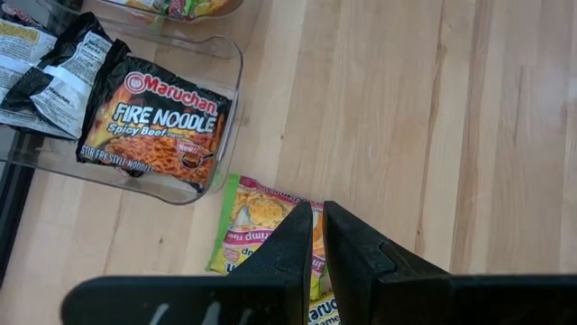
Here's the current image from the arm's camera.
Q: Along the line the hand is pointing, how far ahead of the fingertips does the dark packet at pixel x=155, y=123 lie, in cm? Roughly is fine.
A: 21 cm from the fingertips.
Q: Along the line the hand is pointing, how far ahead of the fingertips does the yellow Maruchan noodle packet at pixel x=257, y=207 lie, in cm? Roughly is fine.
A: 20 cm from the fingertips.
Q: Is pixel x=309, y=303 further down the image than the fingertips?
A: Yep.
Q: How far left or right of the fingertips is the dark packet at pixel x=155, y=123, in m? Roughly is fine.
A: Close to 0.16 m to the left.
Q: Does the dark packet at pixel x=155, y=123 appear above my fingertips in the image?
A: Yep.
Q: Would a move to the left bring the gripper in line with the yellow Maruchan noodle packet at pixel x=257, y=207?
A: Yep.
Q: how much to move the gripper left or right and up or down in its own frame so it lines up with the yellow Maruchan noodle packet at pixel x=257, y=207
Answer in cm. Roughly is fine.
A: It's 5 cm to the left and 10 cm down.
